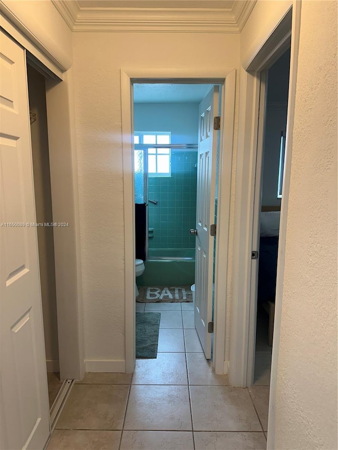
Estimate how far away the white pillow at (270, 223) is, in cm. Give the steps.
Opposite edges: (270, 211), (270, 236)
Physical size ≈ 25.2 cm
Size in the image = 236 − 211 = 25 px
Focal length ≈ 290 px
Distance = focal length × physical size / size in the image = 290 × 25.2 / 25 = 292.3 cm
